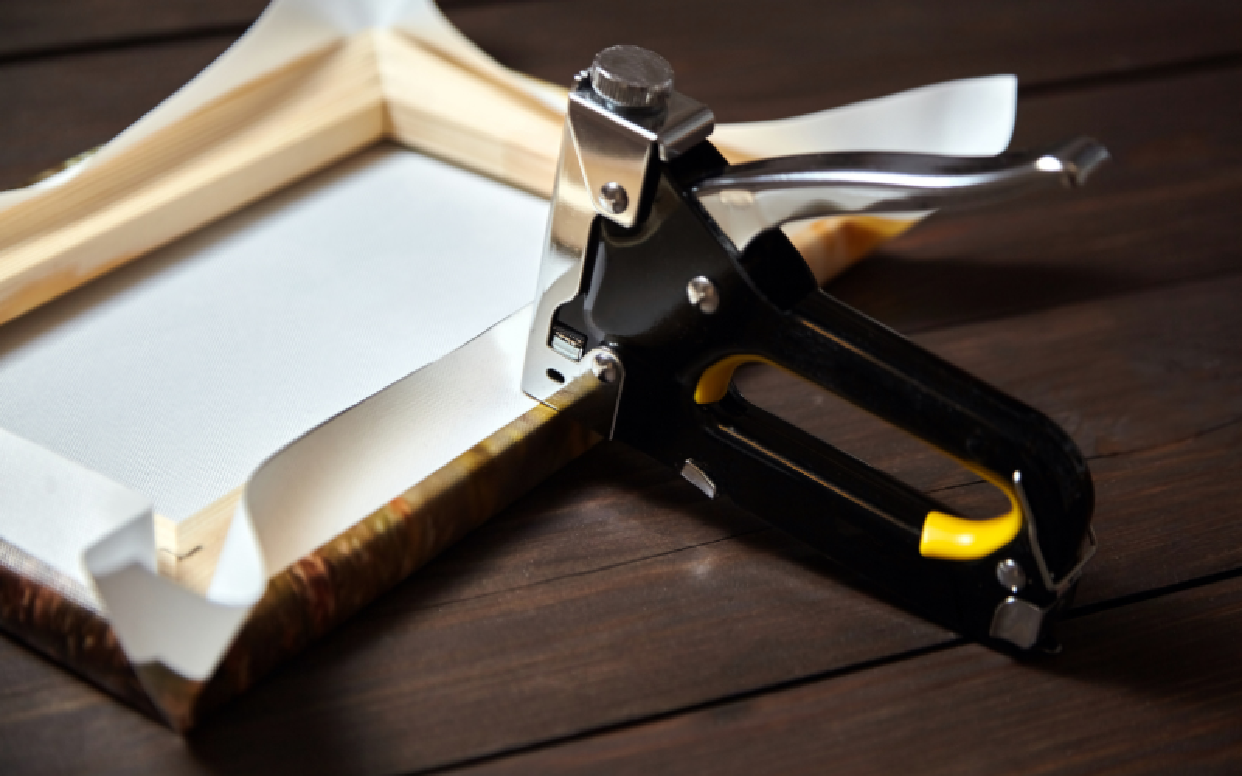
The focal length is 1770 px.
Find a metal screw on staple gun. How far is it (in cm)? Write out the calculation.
Pixel: (632, 76)
Edge pixels: (592, 67), (671, 87)
Size in the image = sqrt((671 - 592)^2 + (87 - 67)^2) = 81 px
Actual size ≈ 2.0 cm
Depth = focal length * actual size / size in the image = 1770 * 2.0 / 81 = 43.7 cm
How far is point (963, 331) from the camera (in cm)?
55.4
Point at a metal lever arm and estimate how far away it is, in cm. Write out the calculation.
Pixel: (881, 183)
Edge pixels: (700, 202), (1107, 155)
Size in the image = sqrt((1107 - 700)^2 + (202 - 155)^2) = 410 px
Actual size ≈ 9.4 cm
Depth = focal length * actual size / size in the image = 1770 * 9.4 / 410 = 40.6 cm
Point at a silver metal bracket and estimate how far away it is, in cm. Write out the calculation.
Pixel: (575, 210)
Edge pixels: (537, 399), (631, 110)
Size in the image = sqrt((631 - 537)^2 + (399 - 110)^2) = 304 px
Actual size ≈ 7.5 cm
Depth = focal length * actual size / size in the image = 1770 * 7.5 / 304 = 43.7 cm
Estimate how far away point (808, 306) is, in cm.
42.4
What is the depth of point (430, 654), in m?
0.43
